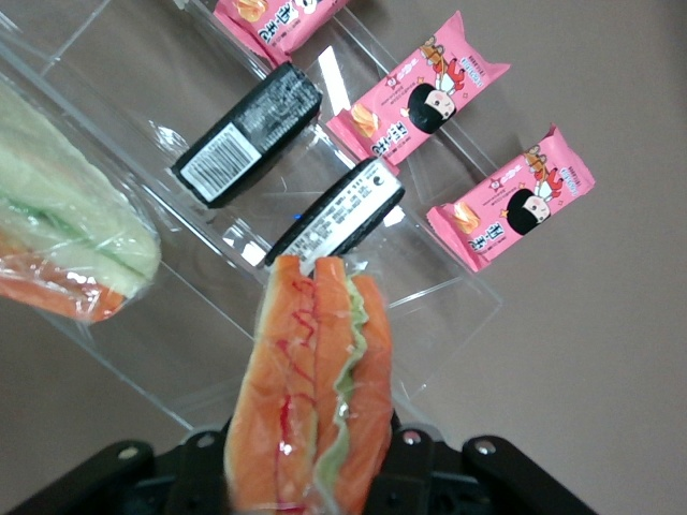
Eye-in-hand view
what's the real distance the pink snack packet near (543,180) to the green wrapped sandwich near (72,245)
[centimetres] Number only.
27.4

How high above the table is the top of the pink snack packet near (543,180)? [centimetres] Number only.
6.8

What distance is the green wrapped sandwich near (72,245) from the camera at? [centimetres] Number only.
14.5

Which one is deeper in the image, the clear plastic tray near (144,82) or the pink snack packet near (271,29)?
clear plastic tray

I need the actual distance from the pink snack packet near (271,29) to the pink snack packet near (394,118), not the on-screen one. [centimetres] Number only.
9.4

